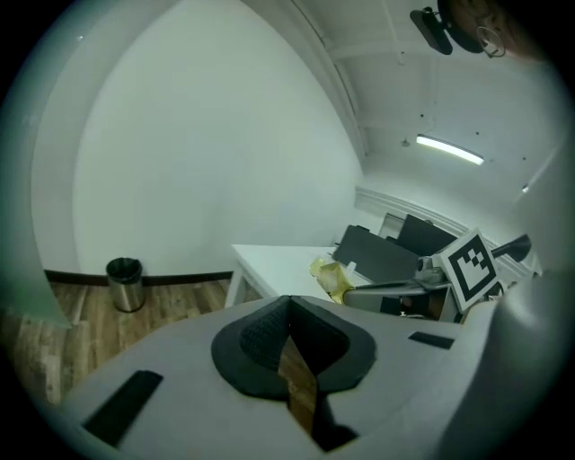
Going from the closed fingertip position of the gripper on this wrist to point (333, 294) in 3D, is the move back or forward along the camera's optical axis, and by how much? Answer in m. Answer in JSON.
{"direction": "forward", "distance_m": 0.076}

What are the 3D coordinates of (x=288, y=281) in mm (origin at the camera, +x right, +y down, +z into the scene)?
(1, 164, 401)

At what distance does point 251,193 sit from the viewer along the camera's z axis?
120.1cm

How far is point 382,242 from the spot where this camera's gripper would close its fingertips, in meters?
0.73

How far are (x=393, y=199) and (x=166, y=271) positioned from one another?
397.8 centimetres

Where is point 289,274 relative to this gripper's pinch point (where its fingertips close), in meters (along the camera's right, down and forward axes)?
(-0.004, 0.103, 0.336)

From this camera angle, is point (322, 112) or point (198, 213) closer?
point (198, 213)

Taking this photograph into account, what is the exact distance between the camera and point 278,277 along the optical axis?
0.40 meters

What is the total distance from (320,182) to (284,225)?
0.86 m

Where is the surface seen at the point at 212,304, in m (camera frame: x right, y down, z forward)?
(-0.635, 0.633, 0.961)

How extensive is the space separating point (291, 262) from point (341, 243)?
0.40m

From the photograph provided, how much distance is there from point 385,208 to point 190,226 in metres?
3.96

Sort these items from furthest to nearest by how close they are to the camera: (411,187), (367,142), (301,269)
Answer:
(367,142) > (411,187) > (301,269)

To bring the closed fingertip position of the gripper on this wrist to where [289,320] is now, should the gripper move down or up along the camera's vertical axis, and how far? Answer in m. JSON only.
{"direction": "down", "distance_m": 0.022}

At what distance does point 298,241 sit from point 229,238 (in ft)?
3.69

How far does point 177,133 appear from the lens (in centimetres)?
60.3

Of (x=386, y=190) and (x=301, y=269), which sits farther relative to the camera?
(x=386, y=190)

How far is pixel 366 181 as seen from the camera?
10.660 feet

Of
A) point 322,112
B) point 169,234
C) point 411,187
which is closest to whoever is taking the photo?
point 169,234

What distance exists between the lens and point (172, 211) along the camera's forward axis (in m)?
0.78

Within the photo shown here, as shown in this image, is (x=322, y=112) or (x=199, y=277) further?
(x=322, y=112)

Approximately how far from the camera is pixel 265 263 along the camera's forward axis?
455 mm

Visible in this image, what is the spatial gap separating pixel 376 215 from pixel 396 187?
2.860ft

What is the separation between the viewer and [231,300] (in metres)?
0.49

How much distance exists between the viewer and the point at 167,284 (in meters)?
0.87

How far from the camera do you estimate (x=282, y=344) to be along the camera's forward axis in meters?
0.09

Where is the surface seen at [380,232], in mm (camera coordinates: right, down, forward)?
(2396, 95, 3140)
